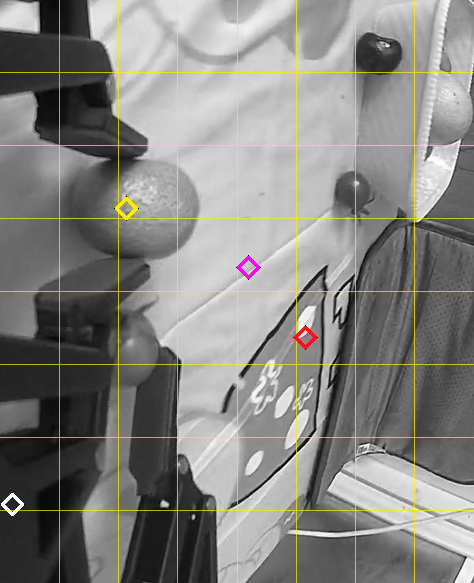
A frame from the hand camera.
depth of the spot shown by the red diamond 395mm
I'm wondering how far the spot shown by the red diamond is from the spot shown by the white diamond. 340mm
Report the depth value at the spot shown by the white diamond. 65mm
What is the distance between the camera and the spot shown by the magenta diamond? 284mm
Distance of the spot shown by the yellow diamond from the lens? 144mm
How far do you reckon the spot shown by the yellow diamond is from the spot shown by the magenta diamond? 145mm
